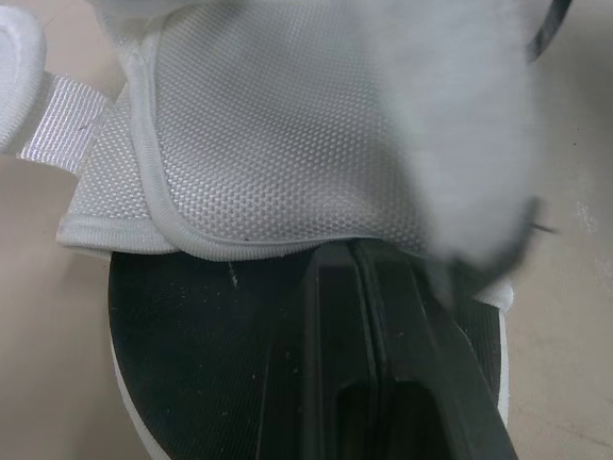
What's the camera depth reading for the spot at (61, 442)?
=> ~9.2 centimeters
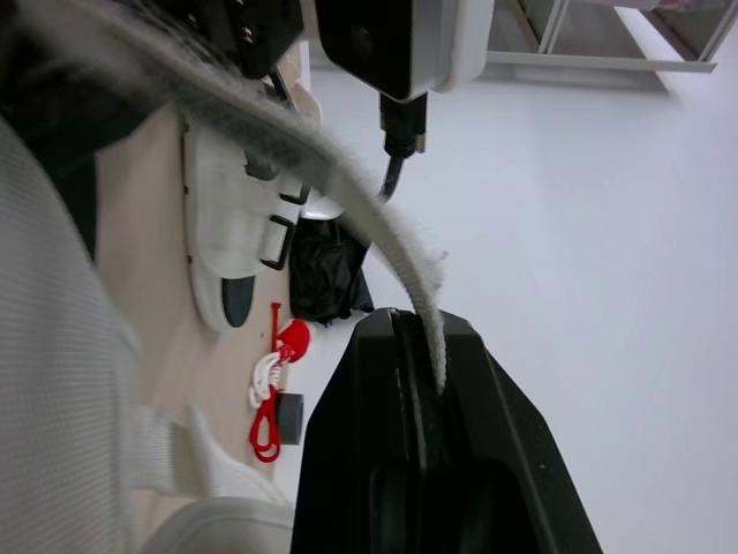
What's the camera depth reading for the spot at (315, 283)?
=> ~67.5 centimeters
